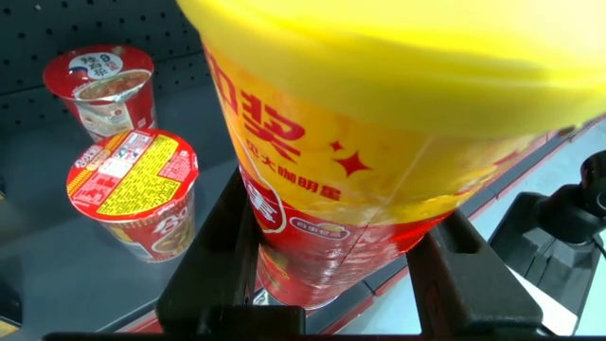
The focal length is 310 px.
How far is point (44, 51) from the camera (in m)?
0.34
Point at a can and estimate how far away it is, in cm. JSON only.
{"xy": [133, 173], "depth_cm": 23.6}
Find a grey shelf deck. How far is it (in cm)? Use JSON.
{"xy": [85, 285], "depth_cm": 27.5}
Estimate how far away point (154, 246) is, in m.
0.26
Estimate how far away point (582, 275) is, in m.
0.48
